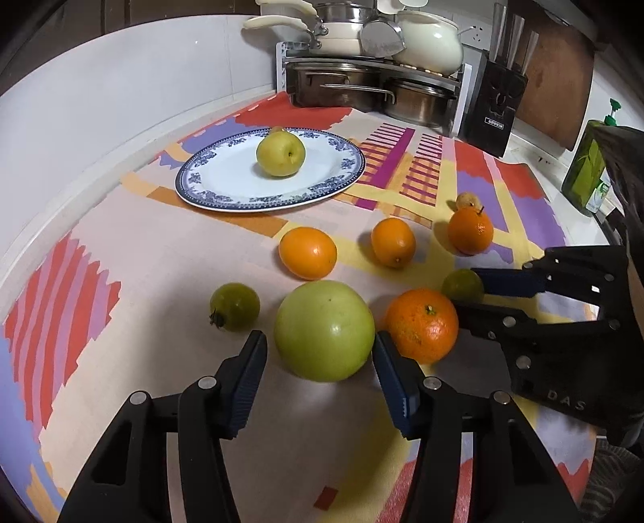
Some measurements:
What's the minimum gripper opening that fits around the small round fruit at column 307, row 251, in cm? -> 3.7 cm
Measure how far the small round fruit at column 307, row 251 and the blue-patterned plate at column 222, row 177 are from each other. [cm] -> 17.2 cm
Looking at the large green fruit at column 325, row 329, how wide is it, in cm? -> 4.2 cm
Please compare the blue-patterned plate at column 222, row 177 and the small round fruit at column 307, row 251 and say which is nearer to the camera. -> the small round fruit
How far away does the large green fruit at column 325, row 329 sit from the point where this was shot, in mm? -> 93 mm
